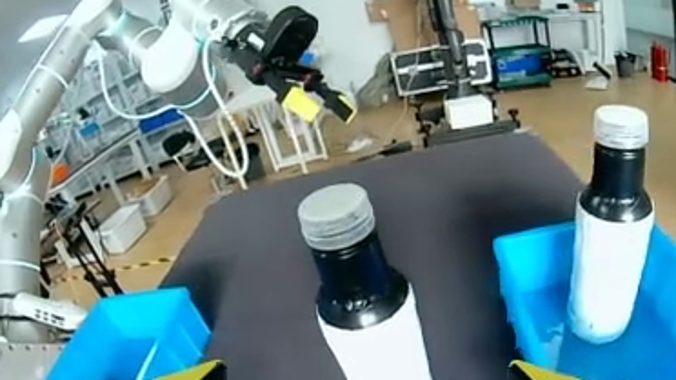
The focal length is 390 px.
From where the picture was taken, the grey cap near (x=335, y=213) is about 7.7 inches away.
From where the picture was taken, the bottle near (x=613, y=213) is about 9.2 inches away.
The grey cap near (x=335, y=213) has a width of 1.5 inches.
